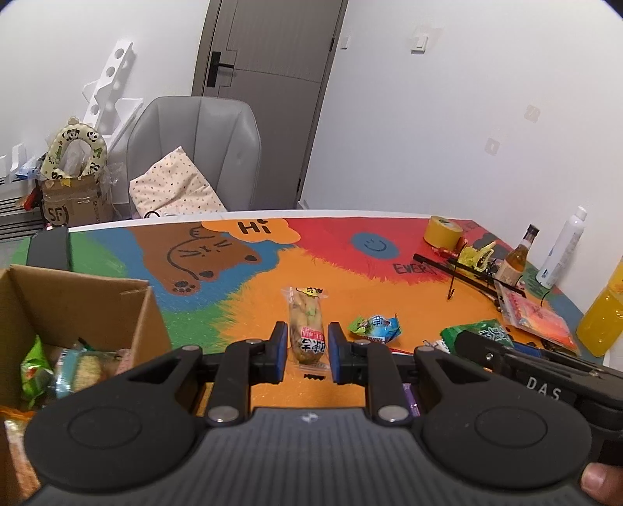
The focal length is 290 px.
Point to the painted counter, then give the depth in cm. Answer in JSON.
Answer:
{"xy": [351, 280], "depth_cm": 42.3}

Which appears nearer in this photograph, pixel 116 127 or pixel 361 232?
pixel 361 232

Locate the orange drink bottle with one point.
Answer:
(604, 311)

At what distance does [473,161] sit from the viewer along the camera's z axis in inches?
34.59

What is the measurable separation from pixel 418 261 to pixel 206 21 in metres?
1.767

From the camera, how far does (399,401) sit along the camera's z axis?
0.213 feet

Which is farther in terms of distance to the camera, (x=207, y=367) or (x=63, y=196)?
(x=63, y=196)

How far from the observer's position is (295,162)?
204.6 centimetres

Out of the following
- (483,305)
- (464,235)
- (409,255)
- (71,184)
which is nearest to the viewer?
(483,305)

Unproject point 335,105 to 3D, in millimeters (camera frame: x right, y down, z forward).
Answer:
(172, -993, 1673)

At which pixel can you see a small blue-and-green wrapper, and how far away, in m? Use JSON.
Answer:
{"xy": [376, 325], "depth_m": 0.319}

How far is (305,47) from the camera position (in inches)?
60.25

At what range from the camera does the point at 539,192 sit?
66.0cm

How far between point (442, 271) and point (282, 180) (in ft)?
5.766

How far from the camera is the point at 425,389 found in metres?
0.080

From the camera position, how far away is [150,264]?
355 mm

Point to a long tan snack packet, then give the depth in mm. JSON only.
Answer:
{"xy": [307, 325], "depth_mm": 145}

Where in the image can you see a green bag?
(35, 370)

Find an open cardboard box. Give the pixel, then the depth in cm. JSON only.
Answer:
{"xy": [78, 296], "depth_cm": 17.8}

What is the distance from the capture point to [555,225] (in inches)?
24.39

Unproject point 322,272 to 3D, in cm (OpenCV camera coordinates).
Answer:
(2.1, 1.8, 42.4)

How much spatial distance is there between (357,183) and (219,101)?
88.2 centimetres

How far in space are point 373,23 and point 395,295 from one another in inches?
64.04
